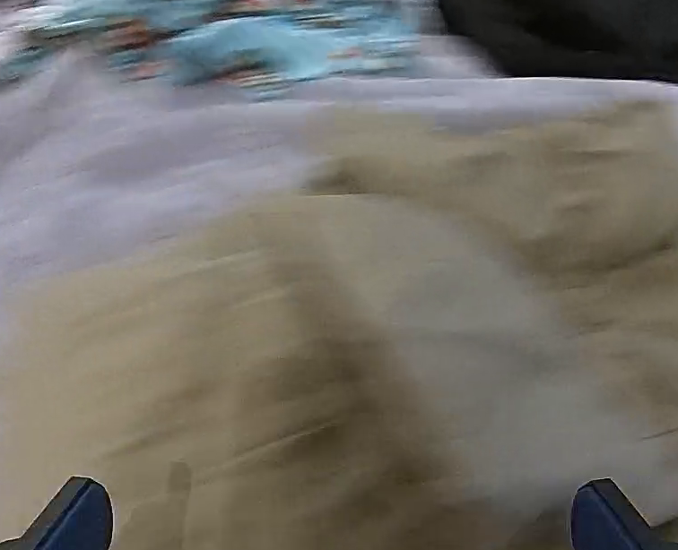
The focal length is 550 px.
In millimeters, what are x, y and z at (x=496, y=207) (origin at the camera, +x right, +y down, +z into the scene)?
(82, -36, 281)

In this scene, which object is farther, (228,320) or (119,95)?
(119,95)

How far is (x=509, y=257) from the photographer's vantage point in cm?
28.1

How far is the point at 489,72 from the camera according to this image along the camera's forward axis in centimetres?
50.4

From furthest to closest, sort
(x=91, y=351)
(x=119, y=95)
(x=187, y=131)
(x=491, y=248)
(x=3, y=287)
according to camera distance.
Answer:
(x=119, y=95)
(x=187, y=131)
(x=3, y=287)
(x=491, y=248)
(x=91, y=351)

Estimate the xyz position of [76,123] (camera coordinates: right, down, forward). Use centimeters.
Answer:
(-25.5, -15.3, 48.7)

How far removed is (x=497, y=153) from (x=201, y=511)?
0.776ft

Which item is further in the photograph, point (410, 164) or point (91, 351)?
point (410, 164)

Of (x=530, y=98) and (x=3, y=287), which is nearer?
(x=3, y=287)

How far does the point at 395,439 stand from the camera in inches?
8.17

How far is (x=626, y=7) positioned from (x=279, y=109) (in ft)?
1.445

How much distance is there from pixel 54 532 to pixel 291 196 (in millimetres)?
235

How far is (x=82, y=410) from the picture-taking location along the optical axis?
20.8 centimetres

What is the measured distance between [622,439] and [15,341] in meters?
0.283

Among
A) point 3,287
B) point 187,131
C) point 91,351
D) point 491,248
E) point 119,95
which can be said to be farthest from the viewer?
point 119,95

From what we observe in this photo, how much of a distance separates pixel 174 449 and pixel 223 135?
10.71 inches

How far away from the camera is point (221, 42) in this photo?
0.460 meters

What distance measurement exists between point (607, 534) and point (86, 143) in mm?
486

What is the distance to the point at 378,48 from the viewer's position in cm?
50.3

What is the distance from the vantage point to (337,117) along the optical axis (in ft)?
1.087

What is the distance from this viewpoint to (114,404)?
0.212 meters

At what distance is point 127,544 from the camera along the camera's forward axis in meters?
0.173

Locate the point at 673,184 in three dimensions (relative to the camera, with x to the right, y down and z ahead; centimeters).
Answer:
(20.3, -5.9, 29.2)
